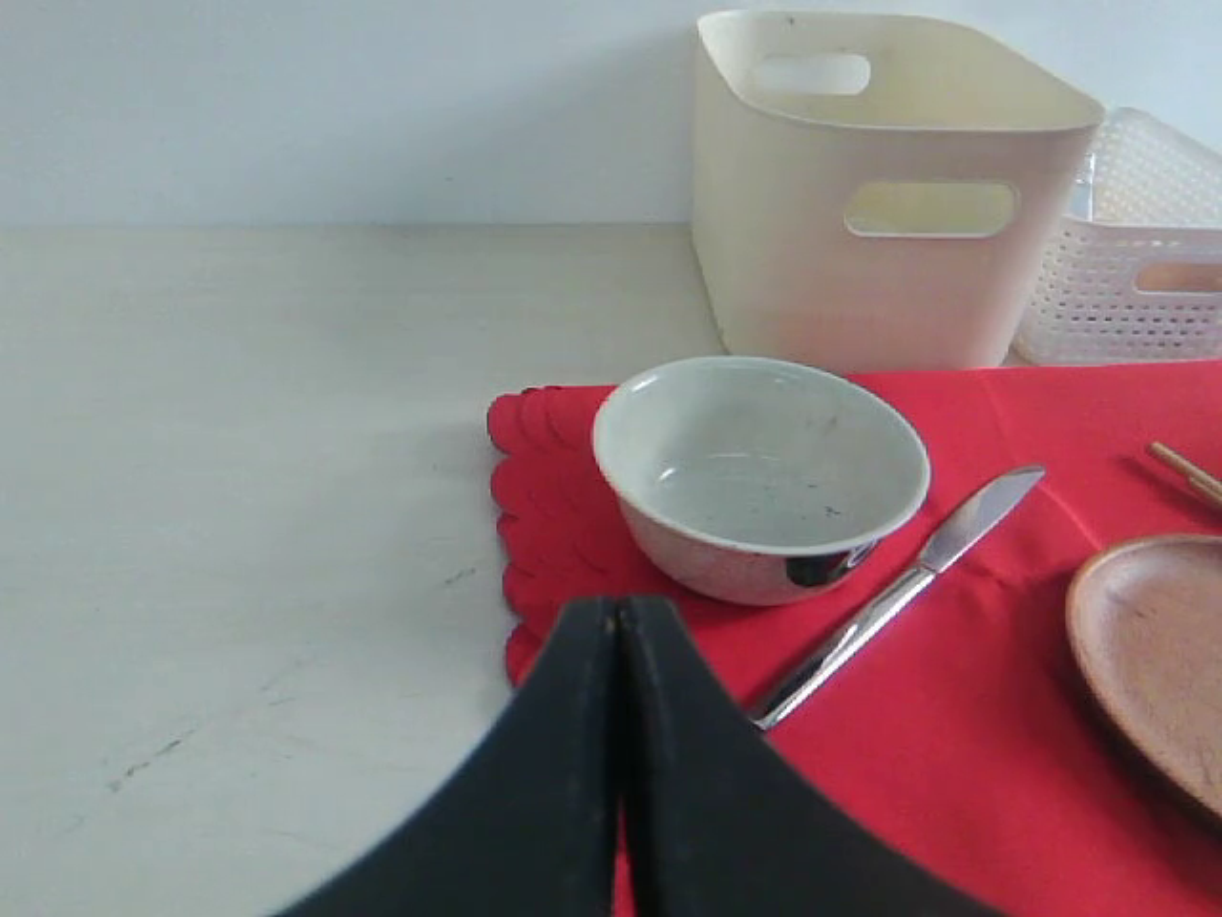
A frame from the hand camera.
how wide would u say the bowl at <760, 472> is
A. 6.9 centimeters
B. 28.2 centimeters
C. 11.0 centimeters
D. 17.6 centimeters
C
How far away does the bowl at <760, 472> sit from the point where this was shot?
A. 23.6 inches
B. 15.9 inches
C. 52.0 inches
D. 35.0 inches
B
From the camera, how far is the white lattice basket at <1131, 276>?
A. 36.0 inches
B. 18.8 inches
B
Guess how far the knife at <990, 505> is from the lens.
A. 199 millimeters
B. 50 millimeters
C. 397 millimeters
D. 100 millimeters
C
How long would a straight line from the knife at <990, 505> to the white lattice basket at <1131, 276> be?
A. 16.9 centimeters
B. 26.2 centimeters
A
